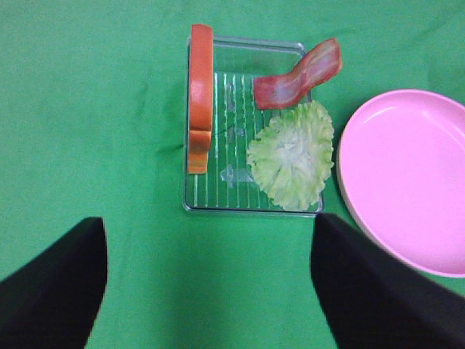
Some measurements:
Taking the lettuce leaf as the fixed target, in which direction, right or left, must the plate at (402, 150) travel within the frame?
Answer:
left
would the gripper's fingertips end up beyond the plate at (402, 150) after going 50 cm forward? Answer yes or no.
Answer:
yes
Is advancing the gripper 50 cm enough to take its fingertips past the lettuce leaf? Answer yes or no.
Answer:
yes
